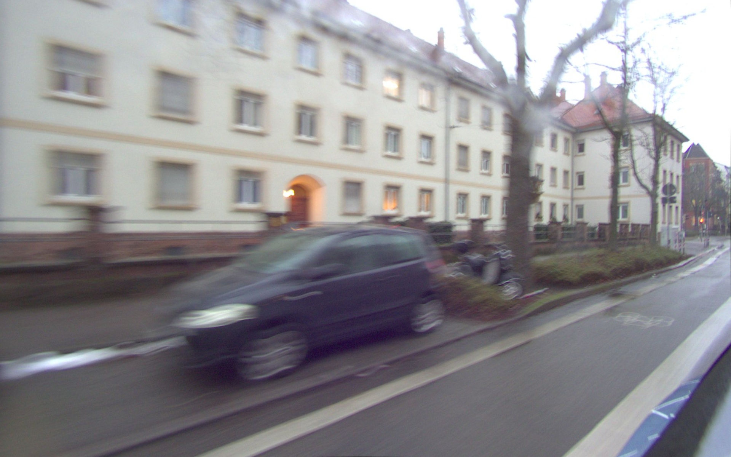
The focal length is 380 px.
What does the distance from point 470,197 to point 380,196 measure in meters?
7.95

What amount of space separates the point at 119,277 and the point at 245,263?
12.3 feet

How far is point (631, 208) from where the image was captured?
3253 centimetres

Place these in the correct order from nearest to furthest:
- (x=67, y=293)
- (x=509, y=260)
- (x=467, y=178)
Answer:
(x=67, y=293) → (x=509, y=260) → (x=467, y=178)

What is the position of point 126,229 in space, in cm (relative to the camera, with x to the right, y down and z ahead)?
(-760, 15, 1226)

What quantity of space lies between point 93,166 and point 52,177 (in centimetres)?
105

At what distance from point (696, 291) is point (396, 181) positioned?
13.3m

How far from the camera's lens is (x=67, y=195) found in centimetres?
1144

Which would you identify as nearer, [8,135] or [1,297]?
[1,297]

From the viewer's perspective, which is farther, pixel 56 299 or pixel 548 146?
pixel 548 146

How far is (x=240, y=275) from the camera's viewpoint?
4.13 m

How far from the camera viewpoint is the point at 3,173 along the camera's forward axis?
34.1ft

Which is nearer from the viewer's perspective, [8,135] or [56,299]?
[56,299]

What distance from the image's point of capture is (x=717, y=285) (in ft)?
31.7

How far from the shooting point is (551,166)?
105 ft

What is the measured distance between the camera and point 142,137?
493 inches

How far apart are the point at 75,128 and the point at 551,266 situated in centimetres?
1393

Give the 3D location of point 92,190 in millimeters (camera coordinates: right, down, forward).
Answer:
(-8386, -1018, 11826)

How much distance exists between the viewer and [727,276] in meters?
11.7

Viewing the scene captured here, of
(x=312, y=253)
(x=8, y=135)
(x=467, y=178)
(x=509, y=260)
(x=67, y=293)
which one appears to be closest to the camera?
(x=312, y=253)

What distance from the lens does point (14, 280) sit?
6.08 metres

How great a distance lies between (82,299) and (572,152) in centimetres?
3822

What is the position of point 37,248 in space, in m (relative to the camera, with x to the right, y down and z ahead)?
(-9.27, 0.66, 10.83)
